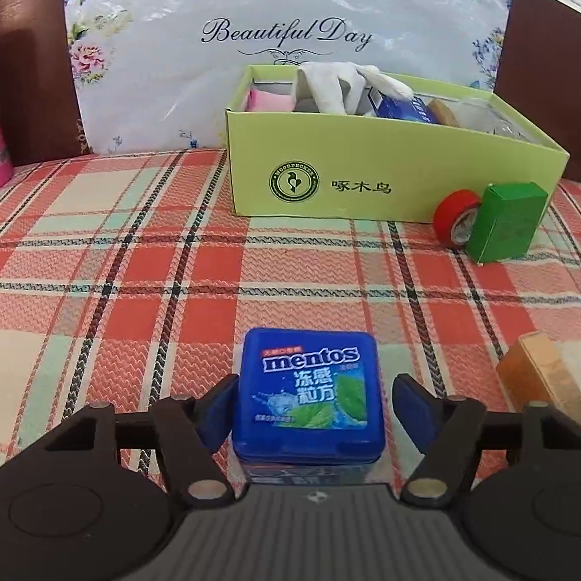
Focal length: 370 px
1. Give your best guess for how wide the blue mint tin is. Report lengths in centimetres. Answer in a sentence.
That'd be about 4.6 centimeters.
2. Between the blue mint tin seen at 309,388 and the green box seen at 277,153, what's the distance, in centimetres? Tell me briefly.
roughly 18.4 centimeters
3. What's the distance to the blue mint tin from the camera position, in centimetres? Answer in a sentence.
It's 11.4 centimeters away.
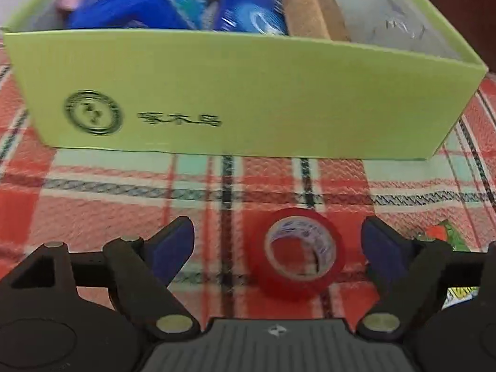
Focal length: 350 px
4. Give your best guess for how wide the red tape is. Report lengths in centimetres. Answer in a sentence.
That'd be about 4.7 centimeters.
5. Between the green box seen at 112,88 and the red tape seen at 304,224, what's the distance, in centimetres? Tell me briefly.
roughly 12.1 centimeters
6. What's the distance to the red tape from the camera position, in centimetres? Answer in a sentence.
It's 17.5 centimeters away.
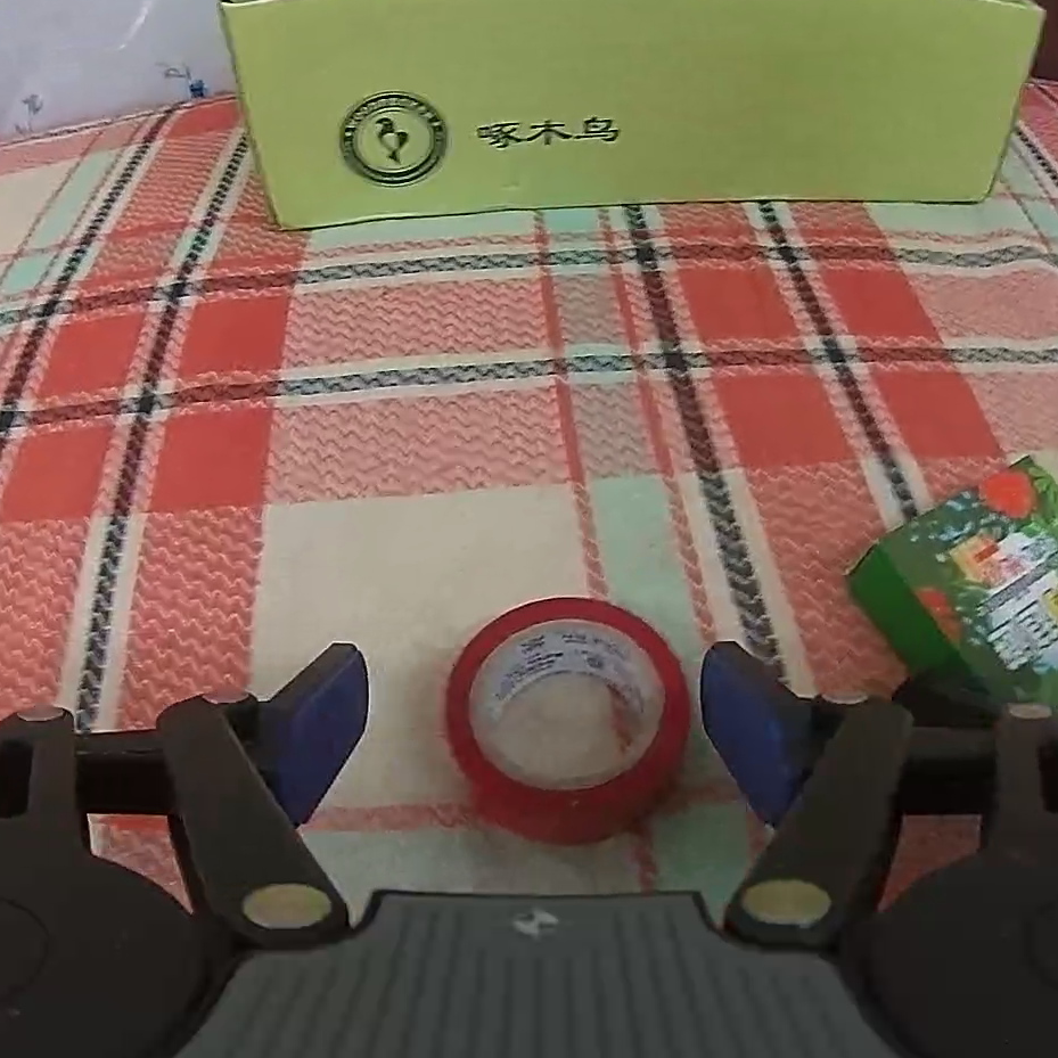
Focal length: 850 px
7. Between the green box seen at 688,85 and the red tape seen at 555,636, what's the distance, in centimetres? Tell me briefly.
roughly 18.2 centimeters
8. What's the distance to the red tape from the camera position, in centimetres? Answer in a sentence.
It's 16.7 centimeters away.
